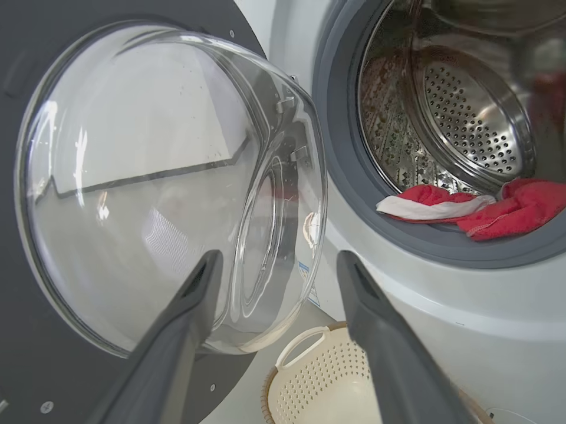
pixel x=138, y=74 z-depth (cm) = 20.0
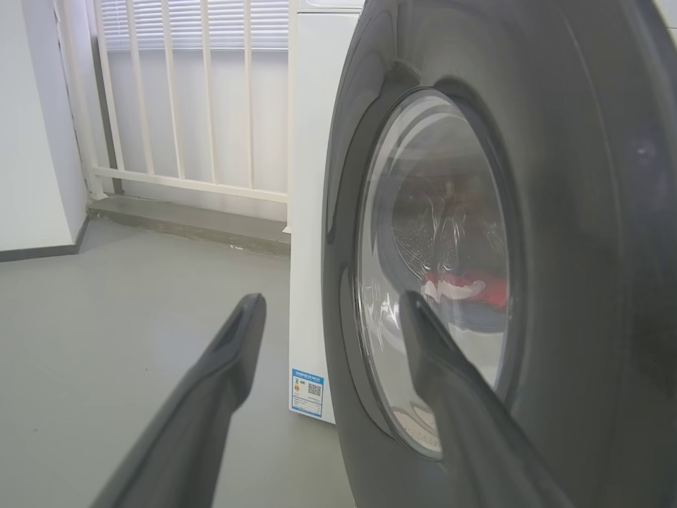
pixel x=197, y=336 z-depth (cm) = 97.0
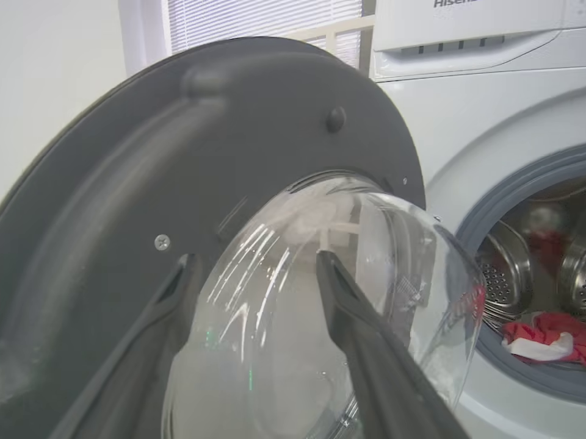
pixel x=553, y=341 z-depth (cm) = 49.3
